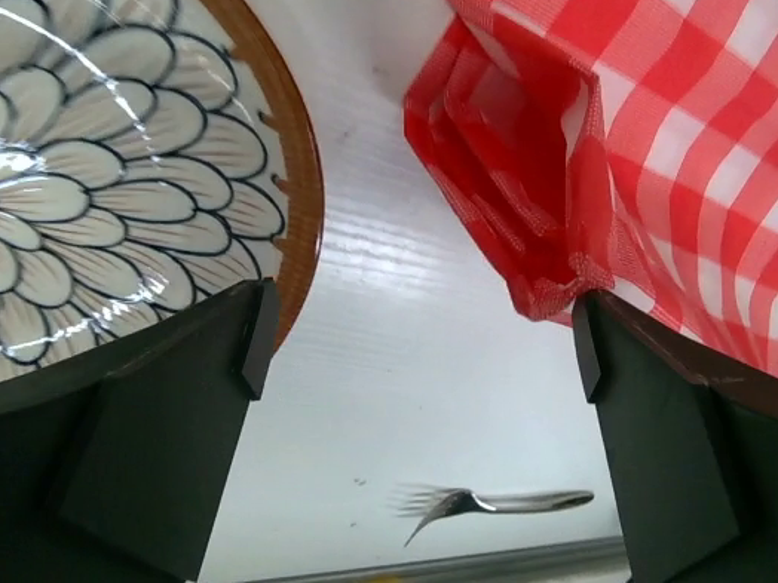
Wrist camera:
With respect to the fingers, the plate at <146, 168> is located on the left.
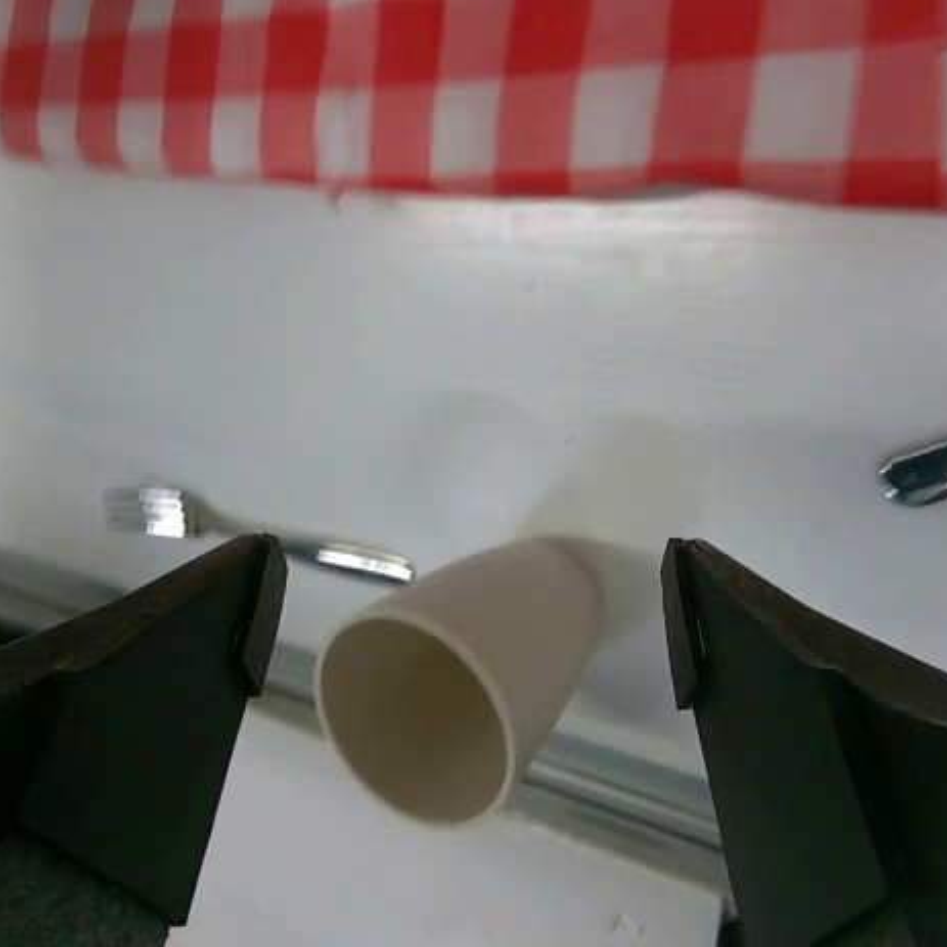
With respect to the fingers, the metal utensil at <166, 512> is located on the left.
